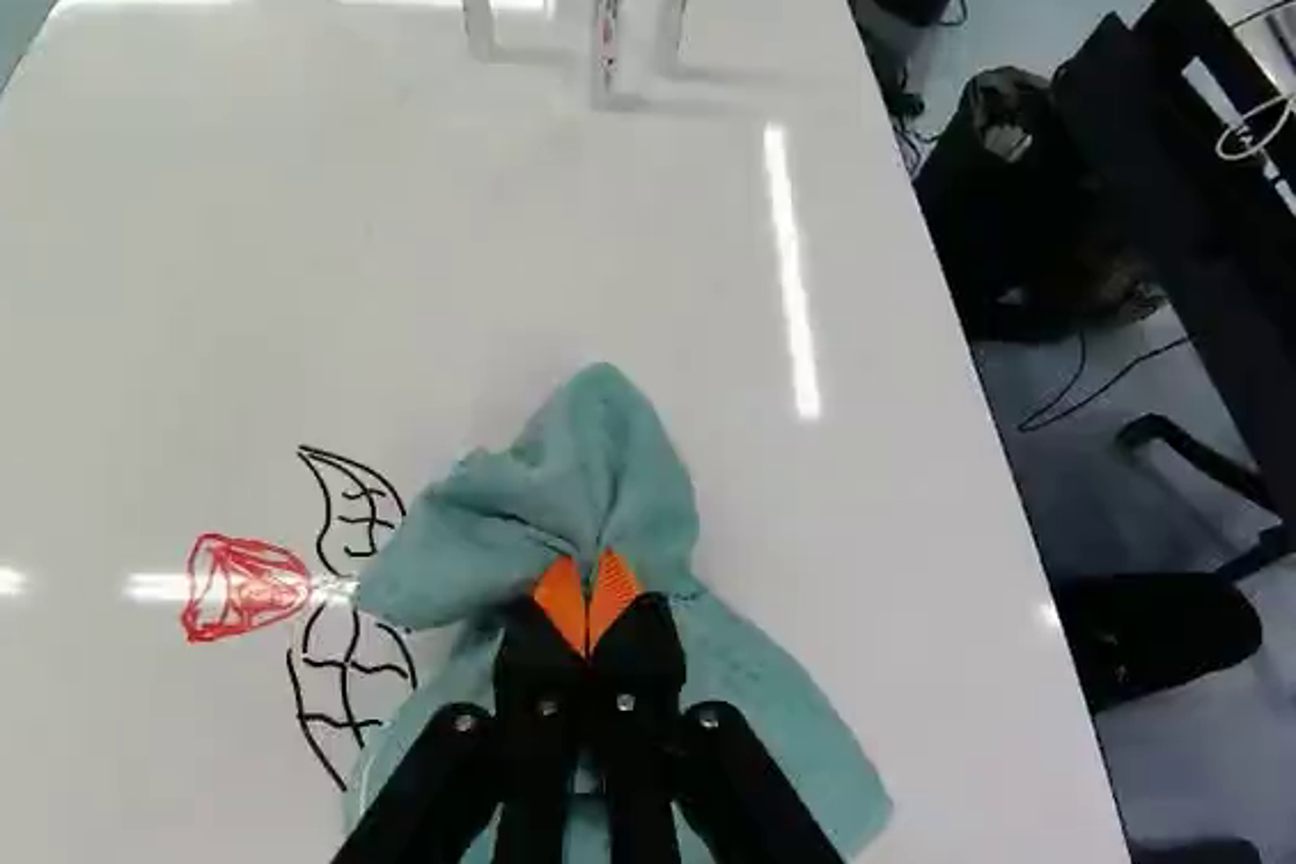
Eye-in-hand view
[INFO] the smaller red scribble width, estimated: 2.1 inches
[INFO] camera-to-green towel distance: 7.8 inches
